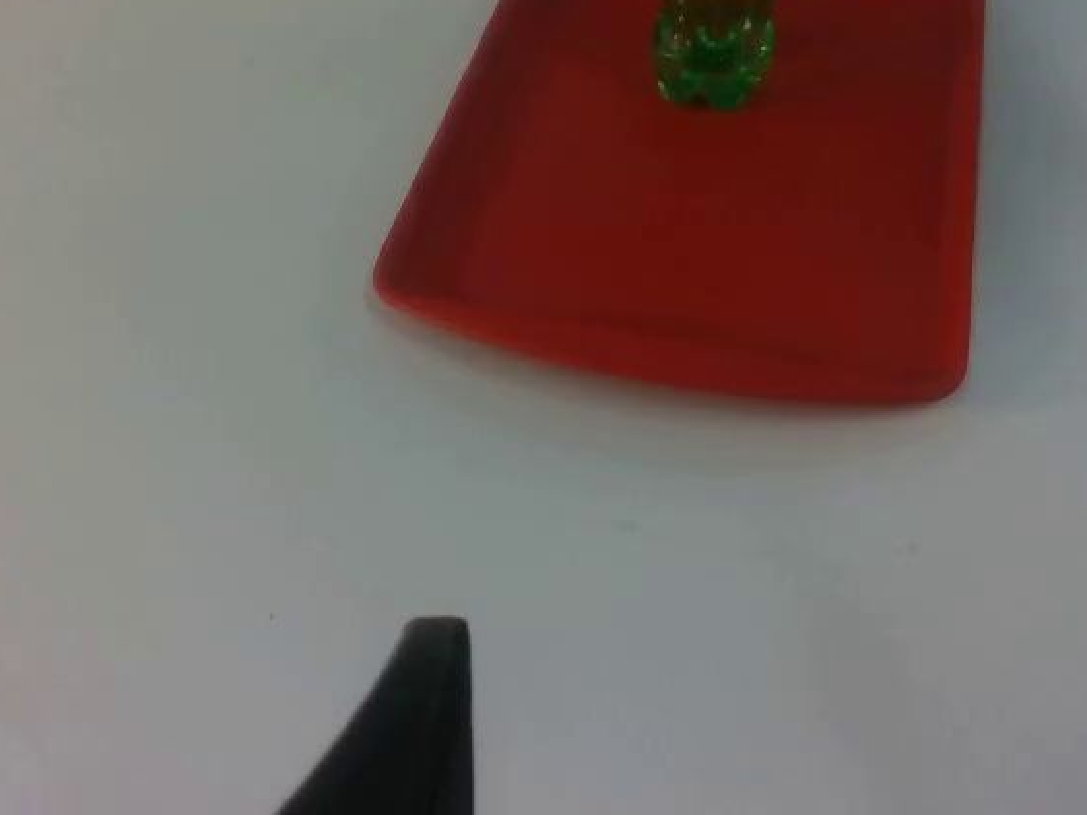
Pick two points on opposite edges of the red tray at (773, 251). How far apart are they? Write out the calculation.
Physical size ≈ 25.6 cm
Edges: (443, 124), (976, 153)
Size in the image = √((976 − 443)² + (153 − 124)²) = 534 px
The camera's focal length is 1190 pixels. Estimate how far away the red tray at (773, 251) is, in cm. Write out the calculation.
Distance = focal length × physical size ÷ size in the image = 1190 × 25.6 ÷ 534 = 57.0 cm
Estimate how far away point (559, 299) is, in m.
0.529
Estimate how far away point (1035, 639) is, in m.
0.422
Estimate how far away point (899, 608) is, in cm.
43.1
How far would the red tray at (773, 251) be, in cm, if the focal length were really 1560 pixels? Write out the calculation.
Distance = focal length × physical size ÷ size in the image = 1560 × 25.6 ÷ 534 = 74.8 cm
